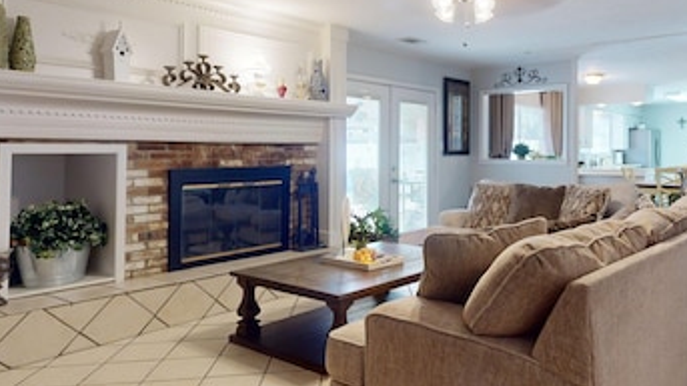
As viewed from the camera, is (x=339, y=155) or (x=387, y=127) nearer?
(x=339, y=155)

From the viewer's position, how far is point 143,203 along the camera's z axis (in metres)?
4.27

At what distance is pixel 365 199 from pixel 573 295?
4610 millimetres

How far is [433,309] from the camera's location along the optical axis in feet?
6.69

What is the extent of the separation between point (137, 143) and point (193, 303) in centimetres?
116

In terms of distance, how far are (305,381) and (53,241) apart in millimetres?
1928

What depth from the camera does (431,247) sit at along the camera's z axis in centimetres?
209

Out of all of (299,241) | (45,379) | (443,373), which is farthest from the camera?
(299,241)

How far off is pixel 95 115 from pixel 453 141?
4.21m

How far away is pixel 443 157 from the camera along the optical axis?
687 centimetres

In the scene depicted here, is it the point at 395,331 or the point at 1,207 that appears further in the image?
the point at 1,207

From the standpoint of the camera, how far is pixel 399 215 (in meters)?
6.43

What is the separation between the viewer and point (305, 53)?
16.7 feet

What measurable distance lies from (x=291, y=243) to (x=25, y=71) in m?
2.36

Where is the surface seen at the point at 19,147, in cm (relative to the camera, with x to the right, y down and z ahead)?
(-185, -30, 376)

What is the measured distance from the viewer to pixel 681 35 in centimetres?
465

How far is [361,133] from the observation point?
6.01 metres

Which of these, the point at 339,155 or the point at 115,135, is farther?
the point at 339,155

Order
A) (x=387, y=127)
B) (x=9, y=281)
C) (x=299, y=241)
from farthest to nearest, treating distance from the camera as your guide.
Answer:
(x=387, y=127)
(x=299, y=241)
(x=9, y=281)

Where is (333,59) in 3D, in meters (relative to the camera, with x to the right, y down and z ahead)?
(-0.06, -1.22, 5.09)

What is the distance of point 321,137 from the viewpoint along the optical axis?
5.25m

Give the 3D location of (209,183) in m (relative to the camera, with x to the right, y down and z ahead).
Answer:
(-0.96, -0.10, 4.57)

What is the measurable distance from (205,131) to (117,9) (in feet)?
3.29
